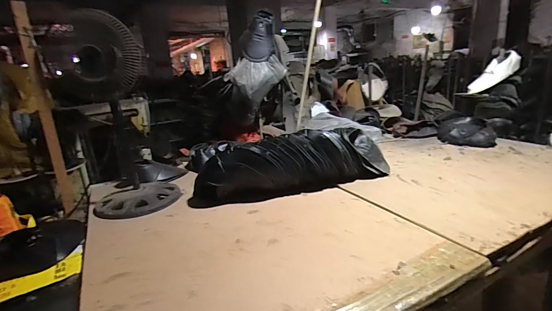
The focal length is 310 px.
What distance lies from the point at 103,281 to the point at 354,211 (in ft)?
2.28

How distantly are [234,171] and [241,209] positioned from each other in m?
0.13

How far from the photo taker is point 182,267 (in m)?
0.76

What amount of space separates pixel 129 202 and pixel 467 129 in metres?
1.53

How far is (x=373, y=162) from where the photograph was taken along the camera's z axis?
3.937ft

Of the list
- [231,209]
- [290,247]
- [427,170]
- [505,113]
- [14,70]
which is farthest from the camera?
[14,70]

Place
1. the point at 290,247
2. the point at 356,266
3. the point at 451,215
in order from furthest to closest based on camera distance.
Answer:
the point at 451,215 → the point at 290,247 → the point at 356,266

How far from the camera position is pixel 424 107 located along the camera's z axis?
2479 millimetres

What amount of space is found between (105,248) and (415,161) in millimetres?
1222

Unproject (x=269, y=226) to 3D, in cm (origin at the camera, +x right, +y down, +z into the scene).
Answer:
(-1.9, 21.1, 93.3)

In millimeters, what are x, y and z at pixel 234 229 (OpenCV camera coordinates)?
(-124, 220, 932)

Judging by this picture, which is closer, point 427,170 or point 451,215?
point 451,215

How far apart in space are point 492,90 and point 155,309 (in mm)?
1763

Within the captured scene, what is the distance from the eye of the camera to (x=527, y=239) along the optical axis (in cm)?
80.2

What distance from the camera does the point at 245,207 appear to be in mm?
1074

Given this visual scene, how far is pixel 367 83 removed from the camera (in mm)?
2126

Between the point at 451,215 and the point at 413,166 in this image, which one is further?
the point at 413,166

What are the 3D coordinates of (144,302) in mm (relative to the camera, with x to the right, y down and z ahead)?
(-273, 303, 645)

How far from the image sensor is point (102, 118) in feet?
4.37

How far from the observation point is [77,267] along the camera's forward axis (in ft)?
2.75

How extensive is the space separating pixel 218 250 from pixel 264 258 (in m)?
0.13

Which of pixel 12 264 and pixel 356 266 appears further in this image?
pixel 12 264

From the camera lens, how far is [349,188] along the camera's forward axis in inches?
45.40
